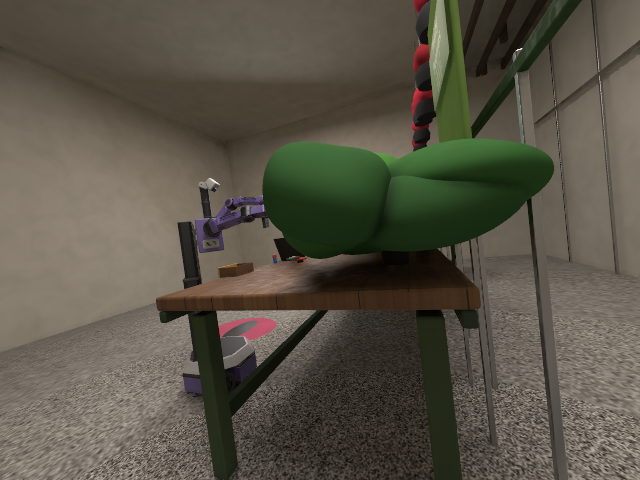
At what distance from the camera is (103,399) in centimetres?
183.5

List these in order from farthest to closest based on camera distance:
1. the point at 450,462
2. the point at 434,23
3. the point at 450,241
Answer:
the point at 434,23 → the point at 450,462 → the point at 450,241

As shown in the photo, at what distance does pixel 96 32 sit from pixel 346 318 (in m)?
5.304

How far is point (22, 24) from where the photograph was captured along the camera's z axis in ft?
10.665

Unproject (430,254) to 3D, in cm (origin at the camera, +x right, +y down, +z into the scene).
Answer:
(57.5, 7.5, 126.6)

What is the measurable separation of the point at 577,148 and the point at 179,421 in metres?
5.965

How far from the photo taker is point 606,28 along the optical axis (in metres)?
3.053

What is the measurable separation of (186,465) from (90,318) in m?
4.417

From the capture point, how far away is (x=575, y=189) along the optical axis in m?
3.943

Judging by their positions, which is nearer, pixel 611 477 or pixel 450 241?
pixel 450 241

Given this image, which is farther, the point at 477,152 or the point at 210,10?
the point at 210,10

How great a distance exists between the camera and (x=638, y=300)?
2.371 metres

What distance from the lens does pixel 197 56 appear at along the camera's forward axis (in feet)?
13.676

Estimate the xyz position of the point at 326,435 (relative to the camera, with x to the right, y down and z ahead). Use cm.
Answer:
(3.4, 101.1, 125.8)

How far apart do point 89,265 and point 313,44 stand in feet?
17.914

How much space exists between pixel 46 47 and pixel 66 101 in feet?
2.531

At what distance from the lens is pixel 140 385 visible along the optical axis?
196.6 centimetres

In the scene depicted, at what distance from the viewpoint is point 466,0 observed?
3.737 m

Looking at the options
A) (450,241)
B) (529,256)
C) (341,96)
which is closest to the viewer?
(450,241)

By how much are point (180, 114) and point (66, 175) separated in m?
2.814

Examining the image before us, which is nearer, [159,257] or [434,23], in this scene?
[434,23]

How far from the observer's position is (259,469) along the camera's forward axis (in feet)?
3.667

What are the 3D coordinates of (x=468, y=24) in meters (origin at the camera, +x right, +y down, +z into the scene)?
(2.397, -3.478, 3.924)
